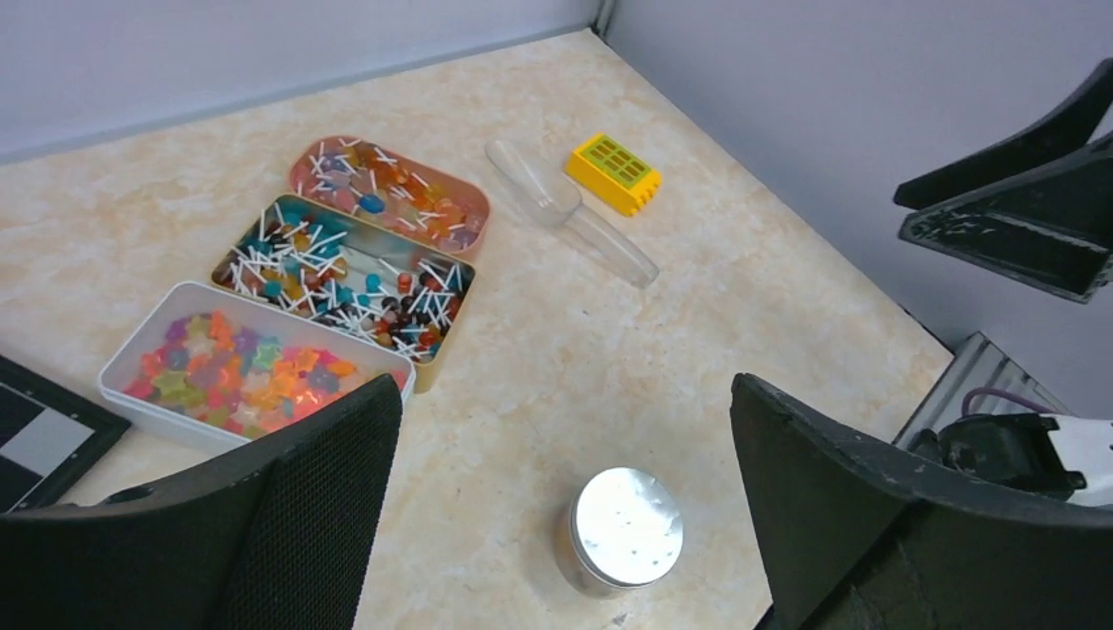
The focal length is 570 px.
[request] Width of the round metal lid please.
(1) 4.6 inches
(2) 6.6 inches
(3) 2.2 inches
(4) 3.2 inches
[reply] 4
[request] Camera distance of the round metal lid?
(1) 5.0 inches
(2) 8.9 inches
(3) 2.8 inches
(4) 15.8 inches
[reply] 4
